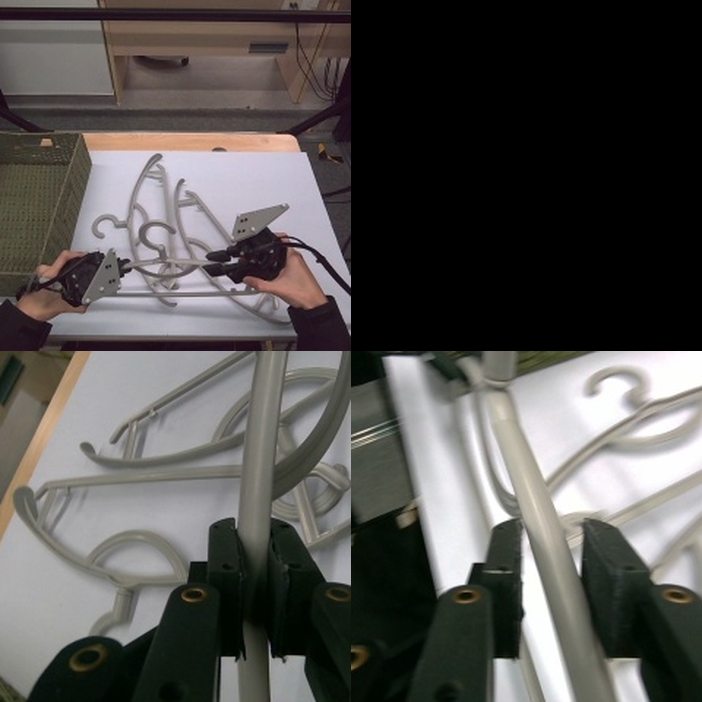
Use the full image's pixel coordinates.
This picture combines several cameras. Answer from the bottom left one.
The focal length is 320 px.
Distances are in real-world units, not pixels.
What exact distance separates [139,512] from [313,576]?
251mm

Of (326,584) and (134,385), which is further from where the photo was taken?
(134,385)

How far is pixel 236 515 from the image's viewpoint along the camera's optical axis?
0.248m

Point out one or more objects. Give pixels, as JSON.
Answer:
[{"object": "grey hanger bar", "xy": [259, 461]}]

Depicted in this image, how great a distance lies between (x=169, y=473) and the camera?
28.2 centimetres

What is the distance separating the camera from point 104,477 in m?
0.332

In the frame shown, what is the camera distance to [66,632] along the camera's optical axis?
31.3 cm

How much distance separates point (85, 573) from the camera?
0.327 meters

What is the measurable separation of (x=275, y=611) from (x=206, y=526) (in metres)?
0.185

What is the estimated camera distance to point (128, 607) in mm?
273

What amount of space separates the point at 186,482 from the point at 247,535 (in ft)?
0.680

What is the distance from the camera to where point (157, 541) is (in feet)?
0.904

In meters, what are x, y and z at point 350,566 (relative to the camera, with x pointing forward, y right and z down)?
(0.187, 0.110, 0.025)

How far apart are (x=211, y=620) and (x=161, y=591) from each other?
20.6 centimetres

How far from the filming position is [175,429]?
1.075 ft

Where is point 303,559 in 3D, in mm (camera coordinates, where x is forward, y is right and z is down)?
(79, 33, 9)

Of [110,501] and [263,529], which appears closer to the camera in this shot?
[263,529]

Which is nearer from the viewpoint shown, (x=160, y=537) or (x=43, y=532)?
(x=160, y=537)
